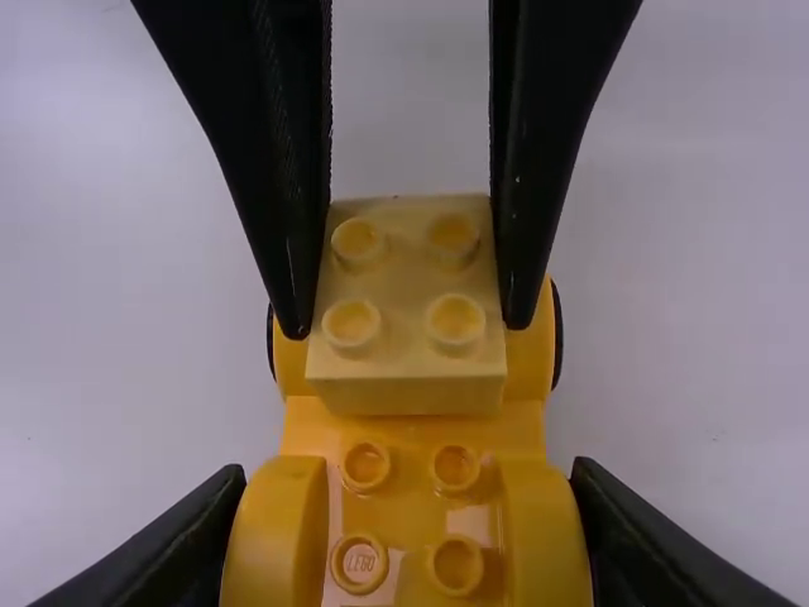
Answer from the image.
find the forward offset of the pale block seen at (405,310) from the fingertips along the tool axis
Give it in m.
Measured along the approach axis, the fingertips are short of the pale block seen at (405,310) by 0.010 meters.
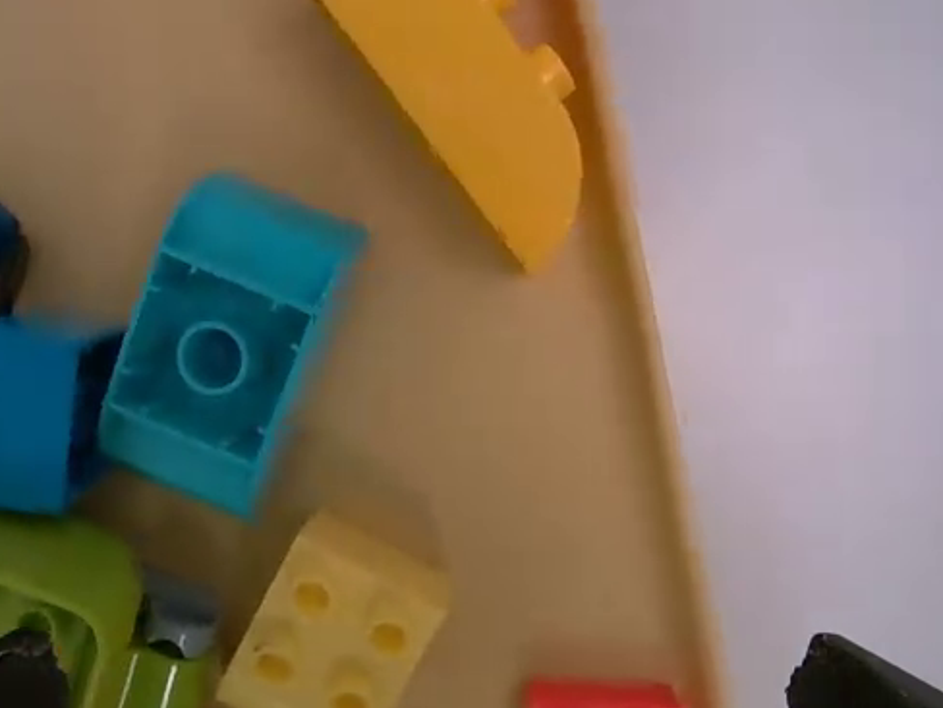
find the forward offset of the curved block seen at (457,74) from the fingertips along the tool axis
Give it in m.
Measured along the approach axis, the fingertips are short of the curved block seen at (457,74) by 0.056 meters.
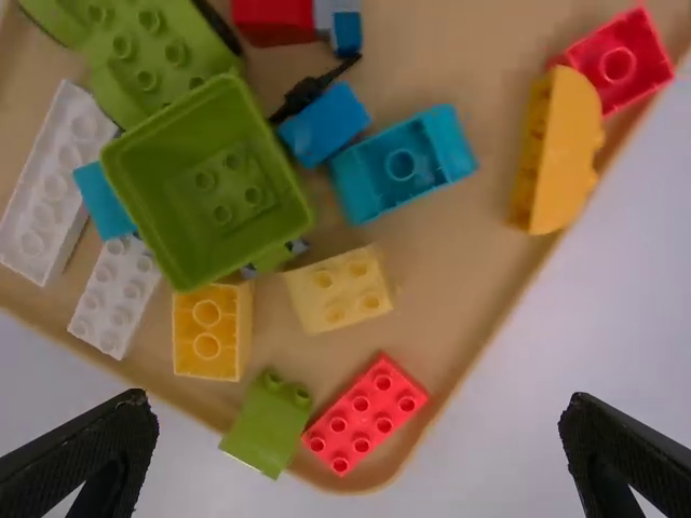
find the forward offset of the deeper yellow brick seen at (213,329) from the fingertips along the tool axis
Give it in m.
Measured along the approach axis, the fingertips are short of the deeper yellow brick seen at (213,329) by 0.095 meters.
